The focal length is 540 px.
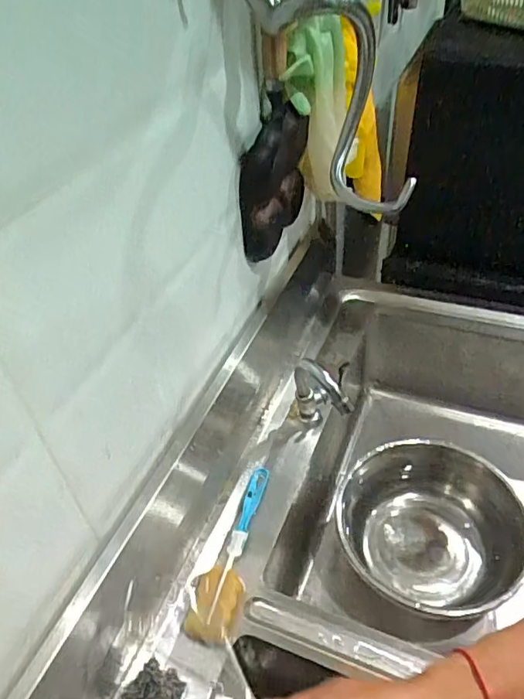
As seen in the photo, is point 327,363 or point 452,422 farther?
point 452,422

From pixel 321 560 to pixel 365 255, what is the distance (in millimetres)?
533

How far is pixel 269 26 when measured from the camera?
53.1 cm

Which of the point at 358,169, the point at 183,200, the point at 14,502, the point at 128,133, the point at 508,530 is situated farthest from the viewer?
the point at 358,169

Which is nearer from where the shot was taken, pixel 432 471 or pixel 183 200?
pixel 183 200

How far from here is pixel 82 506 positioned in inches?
19.05

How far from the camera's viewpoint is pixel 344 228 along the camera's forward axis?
37.22 inches

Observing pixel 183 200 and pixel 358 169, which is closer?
pixel 183 200

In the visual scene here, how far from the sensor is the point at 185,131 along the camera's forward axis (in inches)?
20.94

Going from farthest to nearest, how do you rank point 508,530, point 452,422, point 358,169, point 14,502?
point 452,422
point 358,169
point 508,530
point 14,502

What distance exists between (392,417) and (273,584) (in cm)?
38.2

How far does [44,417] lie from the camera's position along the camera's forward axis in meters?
0.407

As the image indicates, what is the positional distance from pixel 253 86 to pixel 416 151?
346 mm

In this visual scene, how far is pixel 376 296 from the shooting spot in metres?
0.979

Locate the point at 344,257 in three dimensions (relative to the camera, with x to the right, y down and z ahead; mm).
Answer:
(150, -168, 979)

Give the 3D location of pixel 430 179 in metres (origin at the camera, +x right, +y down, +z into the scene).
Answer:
(0.279, -0.280, 0.890)

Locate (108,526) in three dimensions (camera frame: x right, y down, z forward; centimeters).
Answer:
(-14.9, 17.3, 52.5)

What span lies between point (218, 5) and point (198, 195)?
0.182 metres

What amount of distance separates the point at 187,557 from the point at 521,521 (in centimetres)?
46.7

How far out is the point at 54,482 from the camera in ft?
1.450

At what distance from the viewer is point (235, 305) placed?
2.300 feet

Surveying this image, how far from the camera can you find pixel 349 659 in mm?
542

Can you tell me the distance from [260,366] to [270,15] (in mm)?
444
